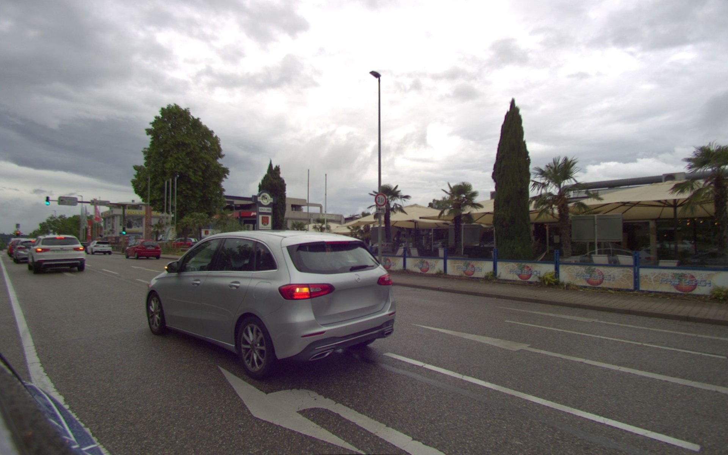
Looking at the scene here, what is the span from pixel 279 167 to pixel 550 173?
21.9 m

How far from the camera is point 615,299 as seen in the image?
958 centimetres

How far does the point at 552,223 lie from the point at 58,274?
83.1 ft

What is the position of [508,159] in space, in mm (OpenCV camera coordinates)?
(5710, -2467, 14401)

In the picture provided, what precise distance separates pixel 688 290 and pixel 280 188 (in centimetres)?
2492

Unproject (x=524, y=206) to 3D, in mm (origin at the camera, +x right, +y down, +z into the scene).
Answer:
(6219, -717, 14158)

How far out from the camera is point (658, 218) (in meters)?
19.1

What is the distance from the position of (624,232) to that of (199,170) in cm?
4632

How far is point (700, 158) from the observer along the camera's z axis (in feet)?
32.6

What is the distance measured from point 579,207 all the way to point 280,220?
21088mm

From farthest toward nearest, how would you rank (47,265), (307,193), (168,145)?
1. (168,145)
2. (307,193)
3. (47,265)

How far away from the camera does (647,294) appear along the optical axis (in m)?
9.88

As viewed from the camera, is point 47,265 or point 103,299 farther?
point 47,265

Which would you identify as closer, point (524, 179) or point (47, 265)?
point (524, 179)

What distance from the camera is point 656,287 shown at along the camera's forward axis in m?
9.98

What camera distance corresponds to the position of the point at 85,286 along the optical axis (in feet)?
38.8

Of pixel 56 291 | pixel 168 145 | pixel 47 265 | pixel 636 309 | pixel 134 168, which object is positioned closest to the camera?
pixel 636 309

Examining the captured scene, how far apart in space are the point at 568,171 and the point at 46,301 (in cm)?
1494

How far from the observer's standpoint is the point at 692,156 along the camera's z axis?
35.2ft

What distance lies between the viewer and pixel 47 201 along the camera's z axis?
128 ft

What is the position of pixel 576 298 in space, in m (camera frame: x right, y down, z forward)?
(5.62, 1.82, 9.74)

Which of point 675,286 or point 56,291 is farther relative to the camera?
point 56,291

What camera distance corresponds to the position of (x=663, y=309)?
8.18 meters
